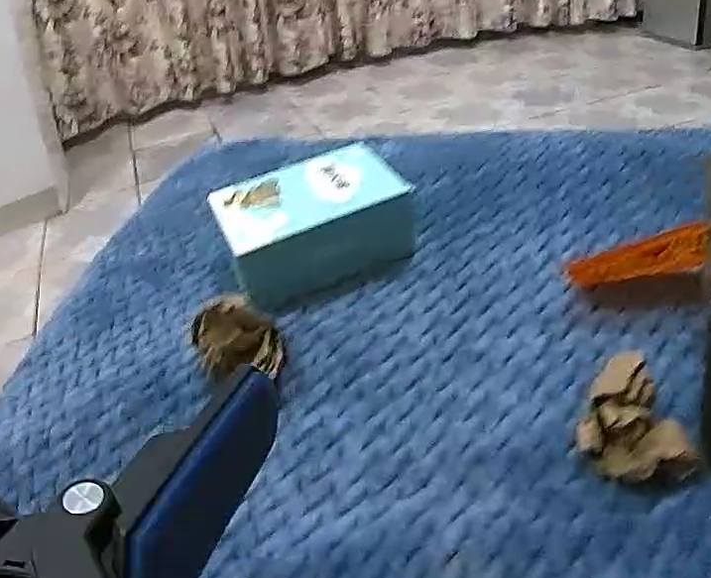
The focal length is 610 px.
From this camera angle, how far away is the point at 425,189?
425 mm

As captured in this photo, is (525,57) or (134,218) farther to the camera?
(525,57)

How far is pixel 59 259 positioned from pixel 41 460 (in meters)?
1.35

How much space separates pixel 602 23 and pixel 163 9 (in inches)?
85.22

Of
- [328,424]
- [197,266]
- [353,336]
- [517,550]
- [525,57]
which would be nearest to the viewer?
[517,550]

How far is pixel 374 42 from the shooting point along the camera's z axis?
7.921ft

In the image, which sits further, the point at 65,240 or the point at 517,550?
the point at 65,240

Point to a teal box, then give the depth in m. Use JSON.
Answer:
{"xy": [315, 226], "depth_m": 0.336}

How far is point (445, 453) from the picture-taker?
0.26 m

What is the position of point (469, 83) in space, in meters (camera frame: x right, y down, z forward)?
(0.405, -0.755, 2.144)

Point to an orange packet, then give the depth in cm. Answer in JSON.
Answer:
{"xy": [648, 264], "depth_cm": 30.3}

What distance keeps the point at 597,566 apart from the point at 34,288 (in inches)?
58.17

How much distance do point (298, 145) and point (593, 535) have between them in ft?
1.36

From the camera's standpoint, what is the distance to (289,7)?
216.2cm

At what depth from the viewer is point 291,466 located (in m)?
0.26

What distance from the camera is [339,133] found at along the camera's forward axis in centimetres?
189.0

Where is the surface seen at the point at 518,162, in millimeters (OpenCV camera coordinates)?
(119, -94, 435)

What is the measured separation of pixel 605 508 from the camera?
0.707ft

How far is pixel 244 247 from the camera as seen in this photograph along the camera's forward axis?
0.33 meters
